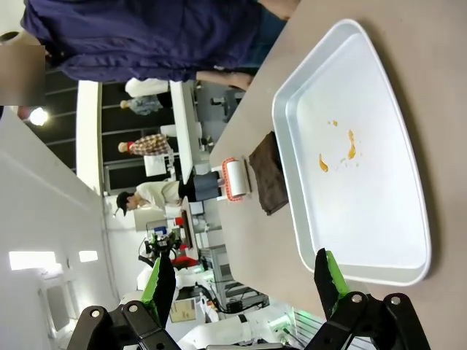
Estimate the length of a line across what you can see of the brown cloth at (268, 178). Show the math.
Actual span: about 17.2 cm
Opposite edges: (261, 143), (276, 210)
Span in the image = sqrt((276 - 261)^2 + (210 - 143)^2) = 69 px
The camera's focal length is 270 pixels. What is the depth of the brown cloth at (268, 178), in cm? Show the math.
Depth = focal length * actual span / span in the image = 270 * 17.2 / 69 = 67.3 cm
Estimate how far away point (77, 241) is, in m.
3.631
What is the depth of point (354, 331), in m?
0.074
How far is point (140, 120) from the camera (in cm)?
582.6
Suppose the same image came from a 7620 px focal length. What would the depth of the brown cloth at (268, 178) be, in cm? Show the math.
Depth = focal length * actual span / span in the image = 7620 * 17.2 / 69 = 1899.5 cm
